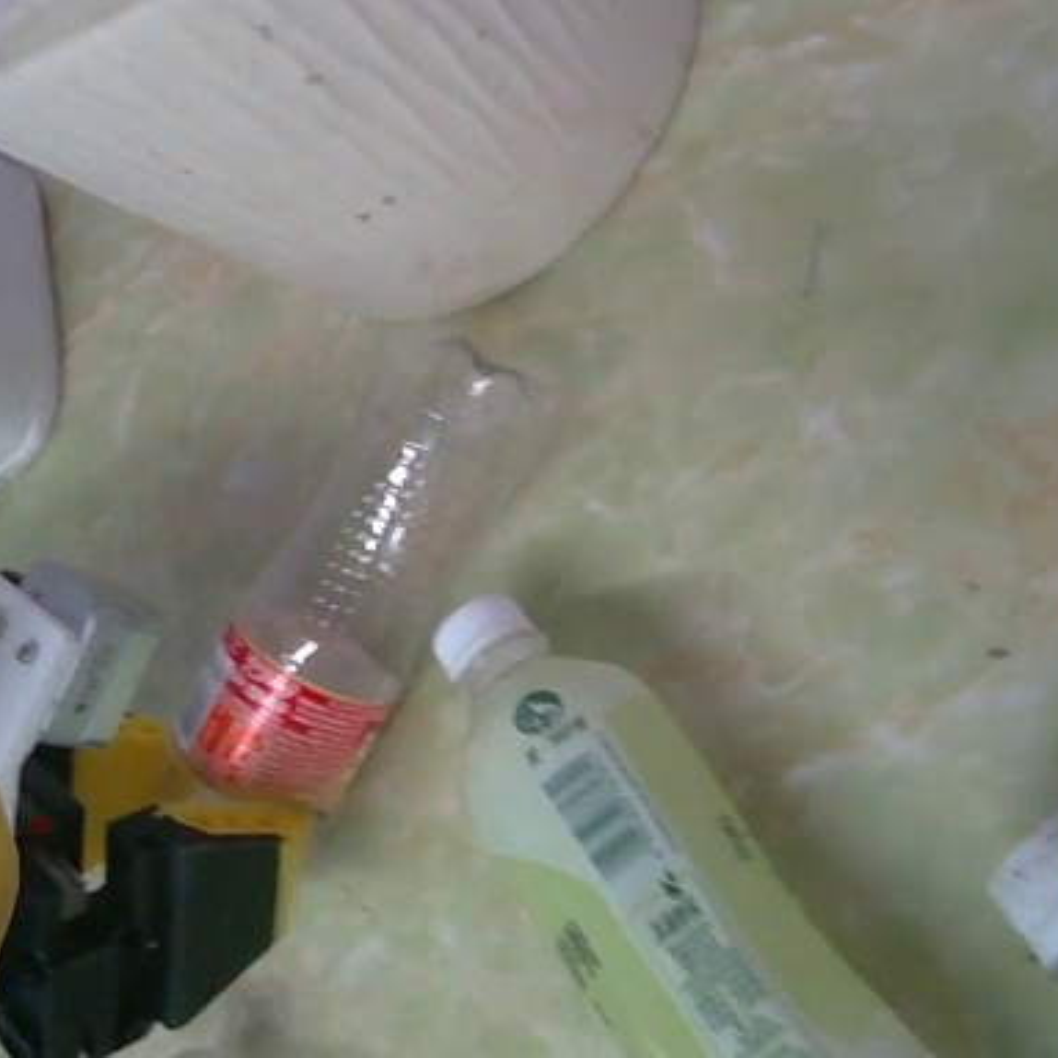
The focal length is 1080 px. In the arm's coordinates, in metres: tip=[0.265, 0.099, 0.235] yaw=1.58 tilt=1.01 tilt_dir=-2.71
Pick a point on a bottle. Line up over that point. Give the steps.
Bottle: at (656, 893)
Where the gripper would land: (1010, 865)
Offset right in the image: about -0.076 m
Offset up in the image: about -0.003 m
Image right, in the arm's axes = (cos(yaw), sin(yaw)) = (cos(1.58), sin(1.58)) = (-0.009, 1.000)
Image up, in the arm's axes = (-sin(yaw), cos(yaw)) = (-1.000, -0.009)
Move = offset right * image right + offset up * image up = -0.076 * (-0.009, 1.000) + (-0.003) * (-1.000, -0.009) = (0.004, -0.076) m
Target = tip + move = (0.265, 0.099) + (0.004, -0.076) = (0.269, 0.023) m
Length of the move = sqrt(0.004^2 + (-0.076)^2) = 0.076 m
Lined up before moving (within 0.02 m)? 0.076 >= 0.02, so no
